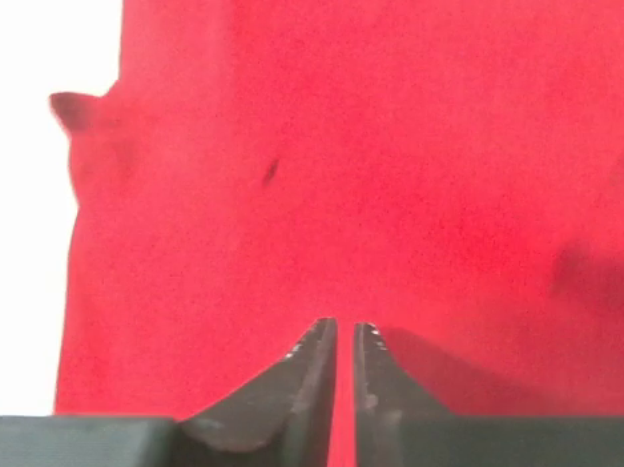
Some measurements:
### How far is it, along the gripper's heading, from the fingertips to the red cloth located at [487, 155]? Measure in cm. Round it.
6

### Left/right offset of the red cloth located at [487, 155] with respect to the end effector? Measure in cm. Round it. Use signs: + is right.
+5

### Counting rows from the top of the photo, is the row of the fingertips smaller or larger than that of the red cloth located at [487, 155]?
larger

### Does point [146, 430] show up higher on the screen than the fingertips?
no

